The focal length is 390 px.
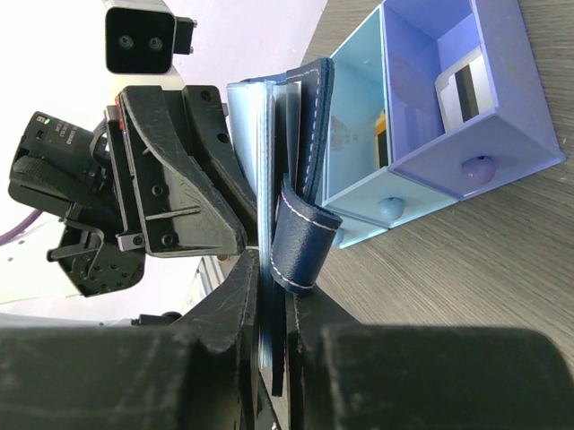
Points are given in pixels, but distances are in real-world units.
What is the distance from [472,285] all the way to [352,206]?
0.105 metres

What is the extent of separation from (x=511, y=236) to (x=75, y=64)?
0.635 m

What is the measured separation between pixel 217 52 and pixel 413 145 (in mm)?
483

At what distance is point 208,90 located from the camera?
0.244 m

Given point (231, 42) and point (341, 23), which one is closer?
point (341, 23)

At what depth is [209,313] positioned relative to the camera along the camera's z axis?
0.280 ft

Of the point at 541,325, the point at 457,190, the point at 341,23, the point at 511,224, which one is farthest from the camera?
the point at 341,23

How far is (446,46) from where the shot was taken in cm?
34.2

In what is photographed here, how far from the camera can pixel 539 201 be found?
0.804 ft

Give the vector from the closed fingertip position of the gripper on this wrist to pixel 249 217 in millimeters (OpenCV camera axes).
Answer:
(-13, -16, 42)

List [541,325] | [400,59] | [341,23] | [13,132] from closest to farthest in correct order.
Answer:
[541,325] → [400,59] → [341,23] → [13,132]

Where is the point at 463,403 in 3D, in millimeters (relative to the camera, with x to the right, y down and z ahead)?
(14, 15, 30)

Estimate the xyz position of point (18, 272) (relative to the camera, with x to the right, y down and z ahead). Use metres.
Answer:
(-0.231, 0.050, 0.327)

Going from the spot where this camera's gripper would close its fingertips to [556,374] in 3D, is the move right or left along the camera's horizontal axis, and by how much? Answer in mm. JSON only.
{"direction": "right", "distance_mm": 27}

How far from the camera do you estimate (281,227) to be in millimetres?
101

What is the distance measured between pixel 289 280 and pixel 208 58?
63.3 cm

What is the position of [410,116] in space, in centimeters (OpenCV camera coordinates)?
(9.1, -7.3, 28.8)

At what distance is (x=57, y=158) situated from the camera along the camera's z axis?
0.270 m

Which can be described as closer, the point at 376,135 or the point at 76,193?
the point at 76,193

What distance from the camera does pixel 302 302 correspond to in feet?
0.305

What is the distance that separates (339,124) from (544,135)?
6.64 inches

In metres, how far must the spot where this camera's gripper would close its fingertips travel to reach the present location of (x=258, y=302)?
0.042

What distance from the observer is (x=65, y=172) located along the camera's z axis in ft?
0.907

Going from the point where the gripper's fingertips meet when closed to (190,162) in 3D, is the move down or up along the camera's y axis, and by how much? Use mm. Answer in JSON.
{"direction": "up", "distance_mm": 45}

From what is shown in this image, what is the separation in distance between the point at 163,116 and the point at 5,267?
224 millimetres

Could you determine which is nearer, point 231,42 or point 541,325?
point 541,325

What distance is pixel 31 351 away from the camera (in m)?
0.032
